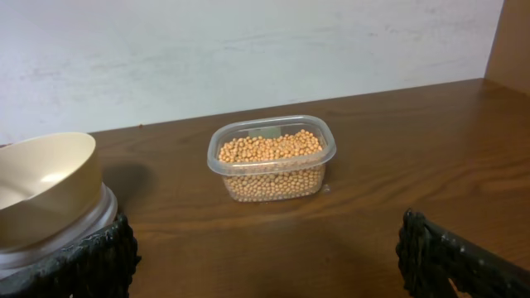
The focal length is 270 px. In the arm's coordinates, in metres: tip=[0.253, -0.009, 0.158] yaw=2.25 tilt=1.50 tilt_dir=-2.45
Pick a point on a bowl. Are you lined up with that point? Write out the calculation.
Bowl: at (50, 172)
Going straight down, the gripper lands: below the picture
Error right in the picture ~ -0.315 m
Error up in the picture ~ 0.242 m
Picture right, in the arm's axes = (cos(yaw), sin(yaw)) = (cos(2.25), sin(2.25)) = (-0.628, 0.778)
Picture up, in the arm's axes = (-sin(yaw), cos(yaw)) = (-0.778, -0.628)
Move = error right * picture right + error up * picture up = -0.315 * (-0.628, 0.778) + 0.242 * (-0.778, -0.628) = (0.010, -0.397) m
Goal = tip + move = (0.253, -0.009) + (0.010, -0.397) = (0.263, -0.406) m
Length of the move = sqrt(0.010**2 + (-0.397)**2) = 0.397 m
Lined up (within 0.02 m)? 0.397 >= 0.02, so no
